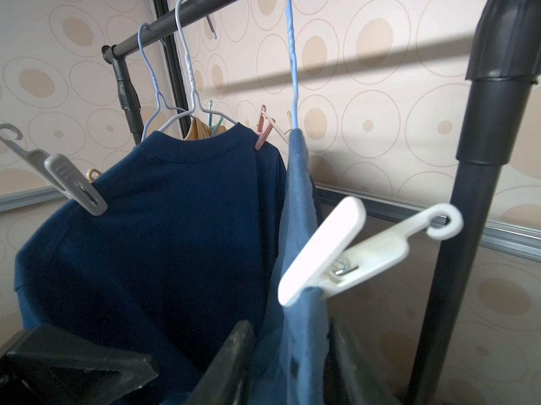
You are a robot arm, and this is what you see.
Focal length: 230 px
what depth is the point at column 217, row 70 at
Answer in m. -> Around 0.628m.
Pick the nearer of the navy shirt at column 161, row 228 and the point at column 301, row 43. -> The navy shirt at column 161, row 228 sits closer.
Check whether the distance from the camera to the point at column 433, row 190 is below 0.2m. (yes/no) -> No.
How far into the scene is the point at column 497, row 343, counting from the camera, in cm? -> 32.8cm, roughly.
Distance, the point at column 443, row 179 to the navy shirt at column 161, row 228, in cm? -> Somewhere around 38.8cm.
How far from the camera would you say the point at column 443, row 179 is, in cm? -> The depth is 31.3cm.
